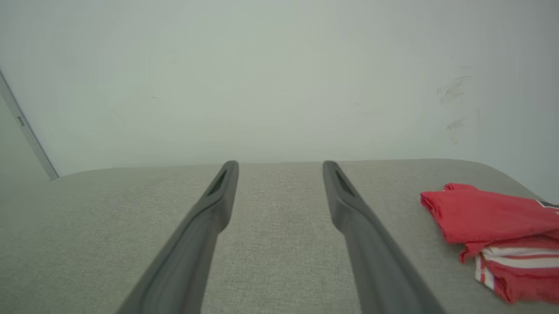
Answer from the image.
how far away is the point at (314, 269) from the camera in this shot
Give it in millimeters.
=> approximately 233 mm
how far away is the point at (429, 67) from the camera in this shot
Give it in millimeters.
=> approximately 510 mm
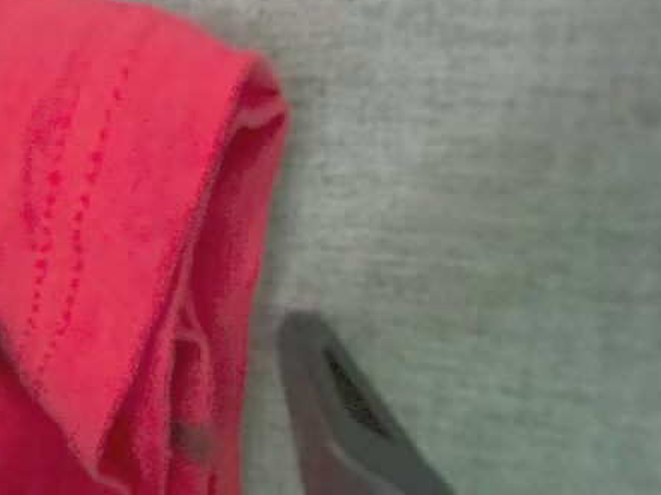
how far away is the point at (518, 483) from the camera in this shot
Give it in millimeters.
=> approximately 104 mm
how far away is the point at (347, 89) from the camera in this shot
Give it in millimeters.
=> approximately 101 mm
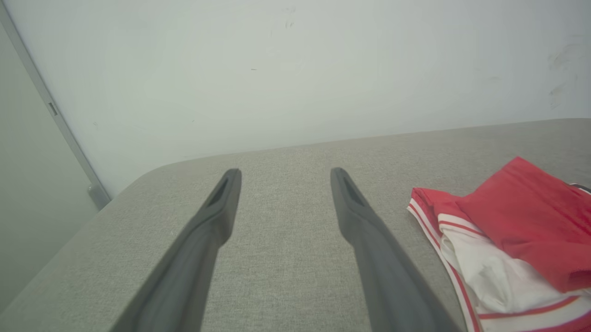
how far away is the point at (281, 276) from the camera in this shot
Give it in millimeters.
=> approximately 228 mm
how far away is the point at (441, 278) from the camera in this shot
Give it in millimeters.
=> approximately 206 mm
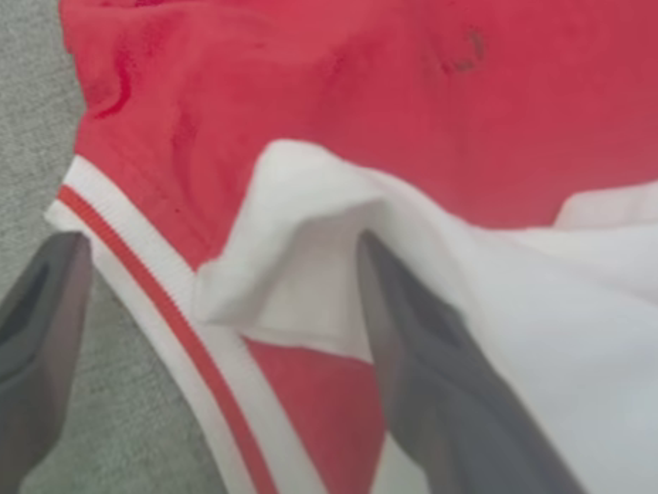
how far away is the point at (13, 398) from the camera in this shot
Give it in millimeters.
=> approximately 76 mm
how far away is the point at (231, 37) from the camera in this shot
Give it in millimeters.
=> approximately 149 mm
